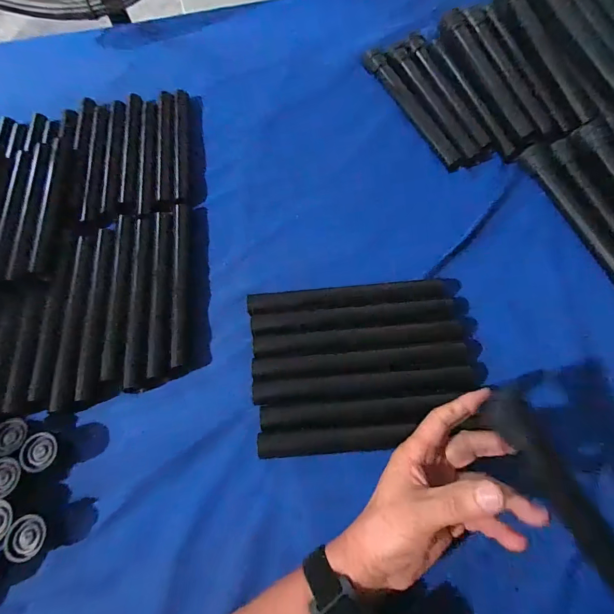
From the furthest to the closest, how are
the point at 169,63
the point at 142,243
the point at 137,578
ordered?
the point at 169,63 → the point at 142,243 → the point at 137,578

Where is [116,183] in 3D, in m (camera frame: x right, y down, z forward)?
(-0.267, -0.174, 0.536)

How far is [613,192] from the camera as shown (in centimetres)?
45.2

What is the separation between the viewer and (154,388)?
41.0cm

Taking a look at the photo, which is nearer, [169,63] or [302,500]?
[302,500]

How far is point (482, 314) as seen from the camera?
0.43 m

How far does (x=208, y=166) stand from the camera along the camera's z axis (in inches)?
21.69

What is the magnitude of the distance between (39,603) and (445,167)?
25.59 inches

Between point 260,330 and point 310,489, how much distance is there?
0.17 meters

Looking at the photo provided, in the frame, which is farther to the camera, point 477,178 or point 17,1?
point 17,1

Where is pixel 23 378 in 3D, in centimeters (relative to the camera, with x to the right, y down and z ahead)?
(-30.3, 7.6, 40.7)

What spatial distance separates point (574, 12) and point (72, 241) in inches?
29.88

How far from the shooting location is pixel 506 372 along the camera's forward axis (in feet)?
1.31

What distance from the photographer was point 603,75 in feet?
1.65

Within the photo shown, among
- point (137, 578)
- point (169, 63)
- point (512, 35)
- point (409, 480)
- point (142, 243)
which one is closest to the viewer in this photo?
point (409, 480)

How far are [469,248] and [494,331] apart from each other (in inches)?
4.16

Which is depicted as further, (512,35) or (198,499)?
(512,35)

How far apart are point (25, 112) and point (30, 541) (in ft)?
2.11

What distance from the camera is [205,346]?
1.425 ft

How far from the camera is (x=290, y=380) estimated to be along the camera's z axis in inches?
16.04

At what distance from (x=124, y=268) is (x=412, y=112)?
0.46 m

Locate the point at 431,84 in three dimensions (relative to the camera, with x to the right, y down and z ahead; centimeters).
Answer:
(18.8, -33.7, 57.8)

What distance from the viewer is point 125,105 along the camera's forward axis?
606mm
